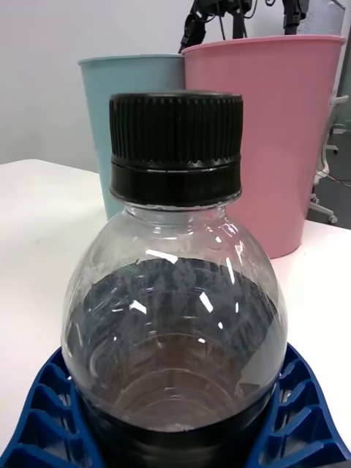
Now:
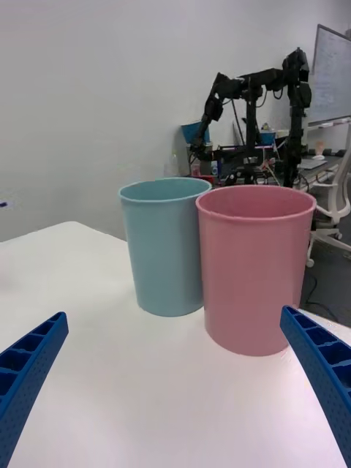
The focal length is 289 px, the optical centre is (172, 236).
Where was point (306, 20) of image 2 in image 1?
out of view
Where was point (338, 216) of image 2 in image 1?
[317, 177]
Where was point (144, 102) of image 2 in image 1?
[116, 43]
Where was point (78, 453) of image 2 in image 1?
[18, 369]
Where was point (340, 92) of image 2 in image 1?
hidden
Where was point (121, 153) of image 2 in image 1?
hidden
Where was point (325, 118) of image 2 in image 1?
hidden
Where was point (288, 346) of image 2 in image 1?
[296, 250]
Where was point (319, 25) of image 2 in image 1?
out of view
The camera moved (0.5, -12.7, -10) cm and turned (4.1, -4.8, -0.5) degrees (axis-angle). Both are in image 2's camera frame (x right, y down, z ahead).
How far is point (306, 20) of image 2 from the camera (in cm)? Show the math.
In image 1: out of view, so can't triangulate
Depth ≈ 304.1 cm
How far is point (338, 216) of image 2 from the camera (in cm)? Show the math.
In image 1: (317, 177)
Lens distortion: small
Corrected for the turn = (317, 177) rotated by (-4.1, 4.8, 0.5) degrees = (347, 197)
Shift in y = 197 − 216 = -19 px
Pixels from centre = 197 − 236 = -39 px
Depth = (focal length × move down − pixels from centre × move ahead) / shift = (289 × (-12.7) − (-39) × (-10)) / (-19) = (-3670.3 − 390) / (-19) = -4060.3 / (-19) = 213.7 cm
